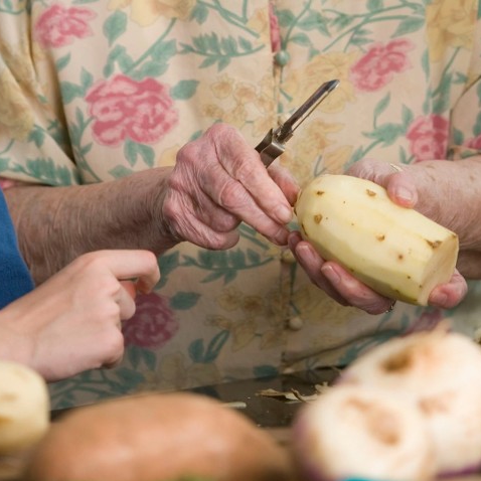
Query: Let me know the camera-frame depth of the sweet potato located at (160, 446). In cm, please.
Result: 84.6 centimetres from the camera.
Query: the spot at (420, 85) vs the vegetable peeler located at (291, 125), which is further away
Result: The spot at (420, 85) lies farther out.
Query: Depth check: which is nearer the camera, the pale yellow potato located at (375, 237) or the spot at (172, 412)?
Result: The spot at (172, 412) is the nearer one.
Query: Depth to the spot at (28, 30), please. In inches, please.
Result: Around 65.5 inches.
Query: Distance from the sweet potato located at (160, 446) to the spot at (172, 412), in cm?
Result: They're about 2.3 centimetres apart.
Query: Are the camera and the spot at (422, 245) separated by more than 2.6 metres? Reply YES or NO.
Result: NO.
